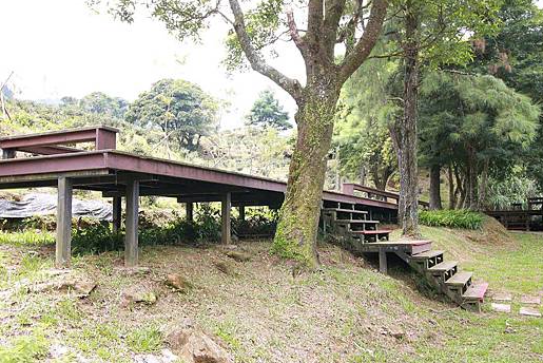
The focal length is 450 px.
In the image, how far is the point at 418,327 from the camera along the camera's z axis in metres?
5.38

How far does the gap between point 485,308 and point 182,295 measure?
189 inches

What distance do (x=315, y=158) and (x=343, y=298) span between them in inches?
76.5

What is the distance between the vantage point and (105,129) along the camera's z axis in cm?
433

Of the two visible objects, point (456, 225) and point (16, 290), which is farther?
point (456, 225)

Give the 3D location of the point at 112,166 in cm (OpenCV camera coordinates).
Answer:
(-145, -14, 404)

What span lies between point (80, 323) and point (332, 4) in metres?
5.42

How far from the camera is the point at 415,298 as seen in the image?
6637 mm

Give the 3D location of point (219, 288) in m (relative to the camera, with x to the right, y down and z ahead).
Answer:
(-0.54, 1.13, 4.65)

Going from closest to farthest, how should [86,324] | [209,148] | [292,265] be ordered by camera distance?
[86,324] → [292,265] → [209,148]

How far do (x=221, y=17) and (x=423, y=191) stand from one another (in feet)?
58.9

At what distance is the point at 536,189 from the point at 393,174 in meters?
9.62

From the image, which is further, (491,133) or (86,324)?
(491,133)

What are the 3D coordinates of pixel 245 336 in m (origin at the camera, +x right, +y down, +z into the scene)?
(-0.22, 1.30, 3.71)

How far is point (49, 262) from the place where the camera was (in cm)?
440

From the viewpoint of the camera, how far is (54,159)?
435 cm

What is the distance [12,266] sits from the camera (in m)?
4.22

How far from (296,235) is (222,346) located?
272 cm

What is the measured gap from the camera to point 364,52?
630 centimetres

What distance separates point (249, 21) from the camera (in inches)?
332

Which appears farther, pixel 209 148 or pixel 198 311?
pixel 209 148

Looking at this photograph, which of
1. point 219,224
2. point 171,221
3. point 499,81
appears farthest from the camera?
point 499,81

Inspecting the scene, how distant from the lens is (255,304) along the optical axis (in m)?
4.49
